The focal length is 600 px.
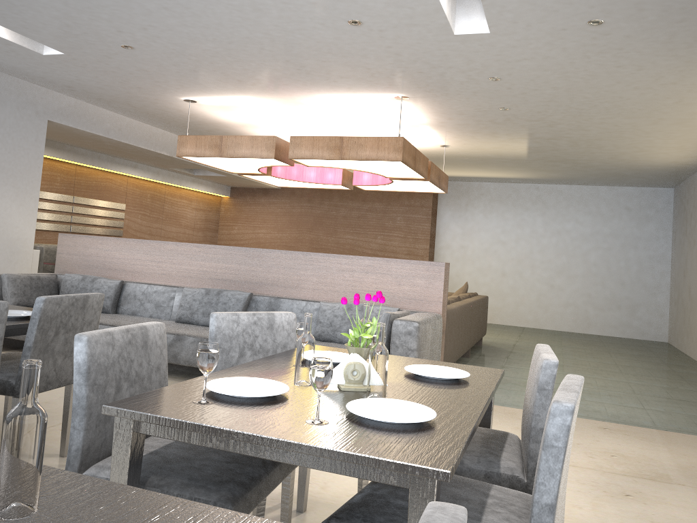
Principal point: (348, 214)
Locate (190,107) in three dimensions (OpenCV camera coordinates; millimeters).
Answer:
(-1741, -1180, 6648)

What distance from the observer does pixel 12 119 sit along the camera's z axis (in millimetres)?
5903

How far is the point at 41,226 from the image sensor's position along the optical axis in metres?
7.86

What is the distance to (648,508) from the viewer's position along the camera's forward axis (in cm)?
265

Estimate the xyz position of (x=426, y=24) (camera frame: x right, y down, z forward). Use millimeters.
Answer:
(494, -1202, 3811)

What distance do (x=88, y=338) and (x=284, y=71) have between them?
3.85m

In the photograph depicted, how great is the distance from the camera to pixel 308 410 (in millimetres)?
1428

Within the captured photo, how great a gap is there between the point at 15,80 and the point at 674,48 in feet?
18.9

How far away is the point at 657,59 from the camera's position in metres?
4.12

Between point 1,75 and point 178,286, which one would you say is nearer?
point 178,286

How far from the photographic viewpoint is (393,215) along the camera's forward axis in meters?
10.8

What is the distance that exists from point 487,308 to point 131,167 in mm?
5643

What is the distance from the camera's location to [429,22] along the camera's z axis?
379cm

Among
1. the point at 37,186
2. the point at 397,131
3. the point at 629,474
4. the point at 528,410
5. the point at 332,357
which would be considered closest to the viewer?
the point at 528,410

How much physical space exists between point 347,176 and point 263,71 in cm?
302

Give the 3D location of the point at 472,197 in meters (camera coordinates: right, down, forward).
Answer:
(2.25, -0.29, 10.90)

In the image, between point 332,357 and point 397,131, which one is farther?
point 397,131

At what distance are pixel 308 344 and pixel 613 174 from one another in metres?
8.40

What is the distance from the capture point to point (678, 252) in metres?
9.17

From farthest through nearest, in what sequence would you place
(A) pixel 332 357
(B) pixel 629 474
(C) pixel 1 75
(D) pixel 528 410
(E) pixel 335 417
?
(C) pixel 1 75, (B) pixel 629 474, (A) pixel 332 357, (D) pixel 528 410, (E) pixel 335 417

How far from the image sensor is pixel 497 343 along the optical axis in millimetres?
7912

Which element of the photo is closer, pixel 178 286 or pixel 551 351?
pixel 551 351

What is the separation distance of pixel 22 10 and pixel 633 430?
4.98m
